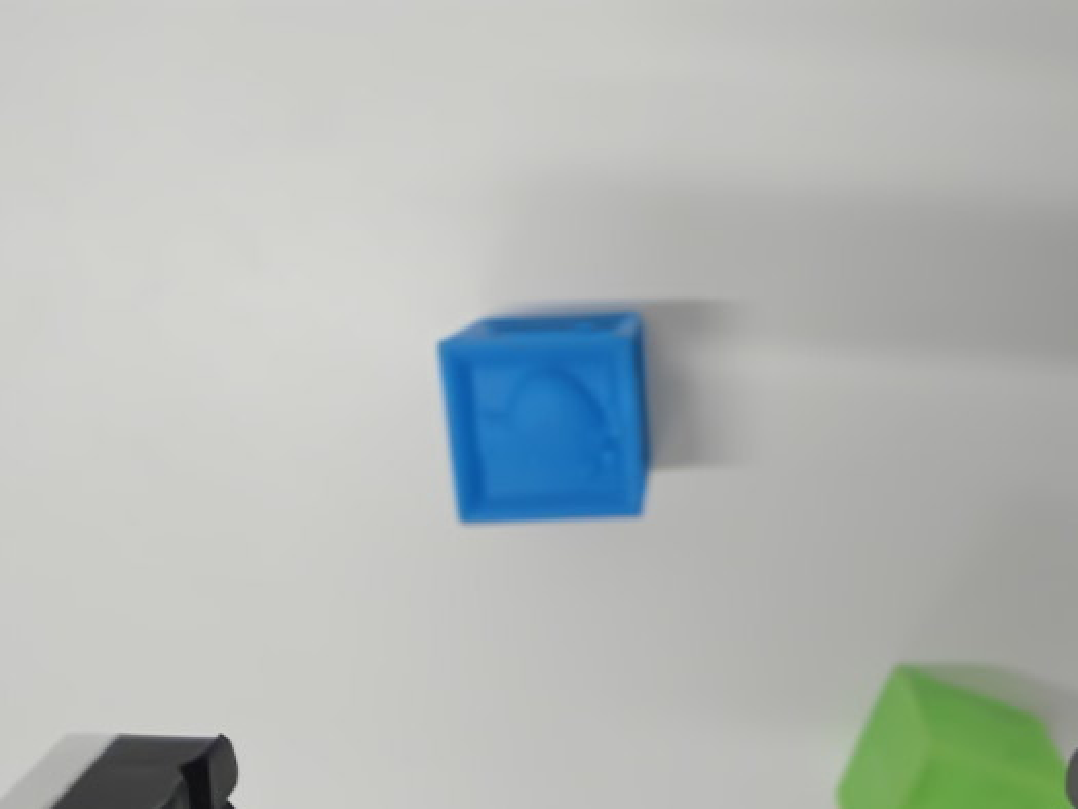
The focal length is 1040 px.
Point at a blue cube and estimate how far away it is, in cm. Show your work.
Position in the image: (545, 389)
Opposite edges: (449, 421), (646, 412)
Span in the image = sqrt((646 - 449)**2 + (421 - 412)**2) = 197 px
True span ~ 5.6 cm
Distance from the camera = focal length * true span / span in the image = 1040 * 5.6 / 197 = 29.6 cm
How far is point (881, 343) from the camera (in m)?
0.336
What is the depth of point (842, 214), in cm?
32.6
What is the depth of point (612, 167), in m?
0.324
